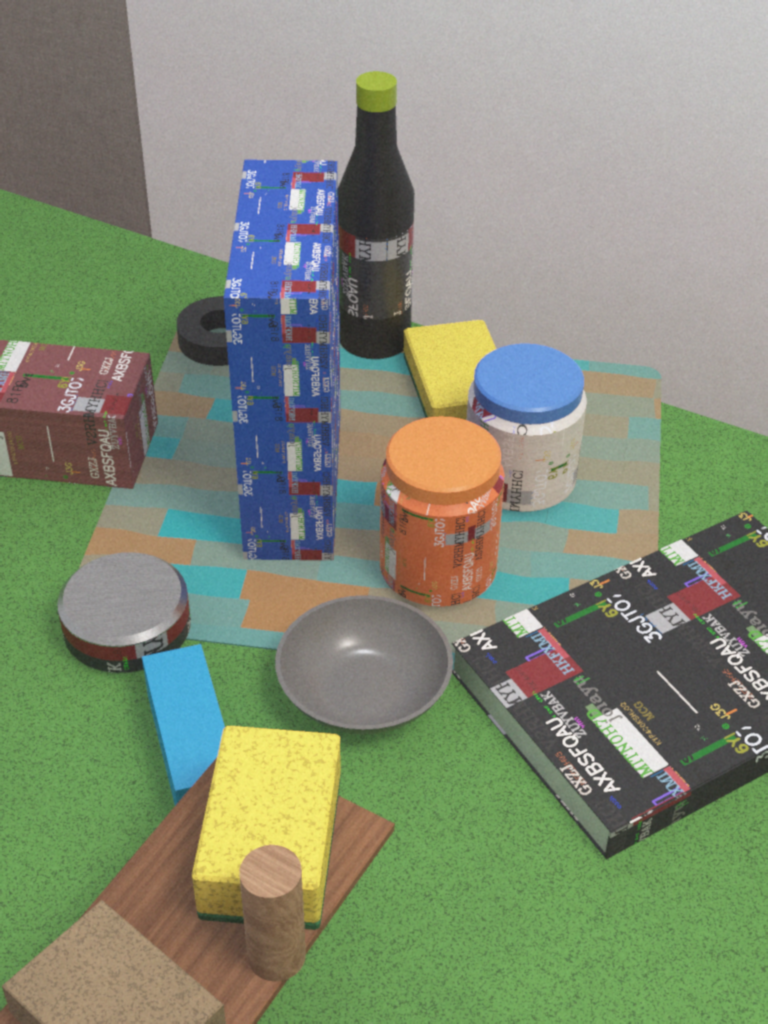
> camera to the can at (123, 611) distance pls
The can at (123, 611) sits about 992 mm away.
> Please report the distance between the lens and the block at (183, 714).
Looks like 930 mm.
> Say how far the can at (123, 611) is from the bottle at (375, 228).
I'd say 366 mm.
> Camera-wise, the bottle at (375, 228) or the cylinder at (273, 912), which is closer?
That's the cylinder.
